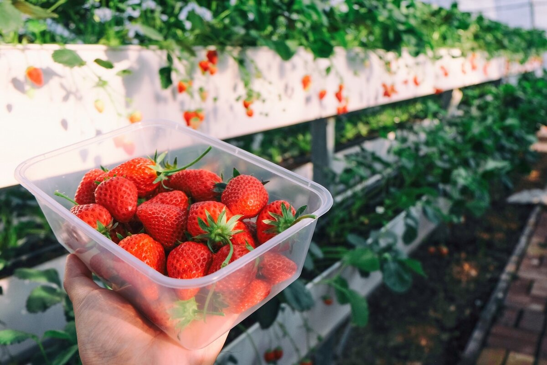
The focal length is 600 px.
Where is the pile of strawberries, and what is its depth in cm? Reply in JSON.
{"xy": [191, 224], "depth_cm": 32.6}
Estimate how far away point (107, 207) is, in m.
0.333
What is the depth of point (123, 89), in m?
0.435
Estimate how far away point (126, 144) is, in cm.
40.2
